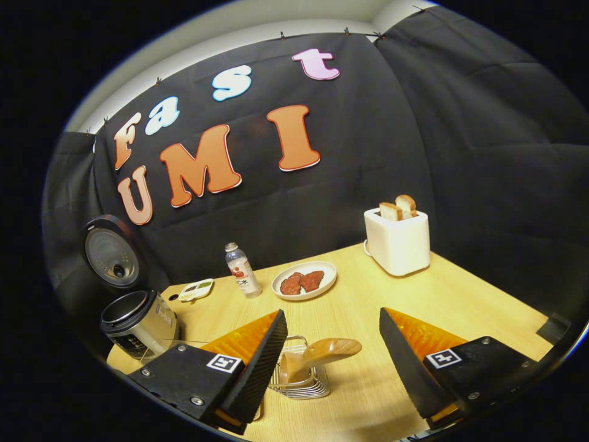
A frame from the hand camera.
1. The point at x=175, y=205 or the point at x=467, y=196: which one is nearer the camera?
point at x=467, y=196
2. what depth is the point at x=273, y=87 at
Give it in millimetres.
636
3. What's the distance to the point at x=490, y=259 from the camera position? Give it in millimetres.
445
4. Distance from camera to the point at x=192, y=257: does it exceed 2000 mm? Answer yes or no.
no
